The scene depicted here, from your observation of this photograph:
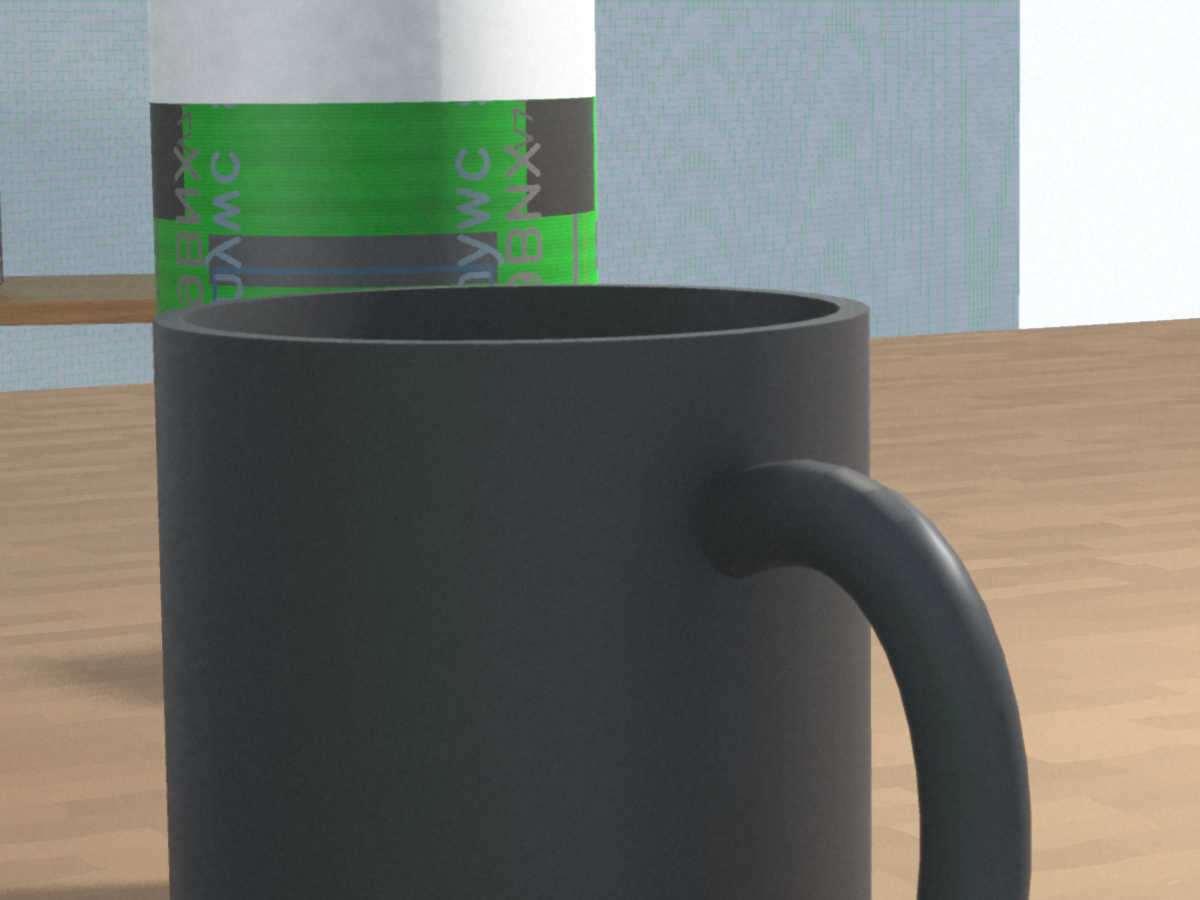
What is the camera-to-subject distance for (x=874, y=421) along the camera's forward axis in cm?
105.0

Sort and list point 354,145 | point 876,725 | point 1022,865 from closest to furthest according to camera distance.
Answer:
point 1022,865 < point 354,145 < point 876,725

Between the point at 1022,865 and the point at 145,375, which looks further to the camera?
the point at 145,375

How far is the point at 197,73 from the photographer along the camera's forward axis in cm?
42.2

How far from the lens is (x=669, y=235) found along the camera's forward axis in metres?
4.75

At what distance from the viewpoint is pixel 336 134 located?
41.5 cm

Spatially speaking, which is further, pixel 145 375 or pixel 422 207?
pixel 145 375

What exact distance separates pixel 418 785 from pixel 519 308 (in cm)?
8.0

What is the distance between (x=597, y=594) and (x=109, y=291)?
2113 mm

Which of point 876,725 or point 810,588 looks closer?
point 810,588

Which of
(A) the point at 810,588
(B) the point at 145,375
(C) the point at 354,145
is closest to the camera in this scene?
(A) the point at 810,588

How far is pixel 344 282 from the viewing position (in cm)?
41.7

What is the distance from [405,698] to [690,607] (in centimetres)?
2.8

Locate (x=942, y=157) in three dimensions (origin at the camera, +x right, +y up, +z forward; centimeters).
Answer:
(55.0, 47.0, 526.5)

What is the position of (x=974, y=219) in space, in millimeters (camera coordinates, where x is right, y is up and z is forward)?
(611, 376, 5347)

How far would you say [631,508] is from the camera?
30.6cm

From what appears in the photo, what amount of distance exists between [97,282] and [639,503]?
2.21 m

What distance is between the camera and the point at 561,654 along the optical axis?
0.31 meters

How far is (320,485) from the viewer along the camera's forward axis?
308 mm

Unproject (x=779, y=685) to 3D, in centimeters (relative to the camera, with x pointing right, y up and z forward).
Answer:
(1.7, -2.3, 31.7)

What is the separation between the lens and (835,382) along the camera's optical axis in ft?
1.05

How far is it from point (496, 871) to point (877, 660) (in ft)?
1.14

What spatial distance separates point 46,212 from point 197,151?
11.515ft
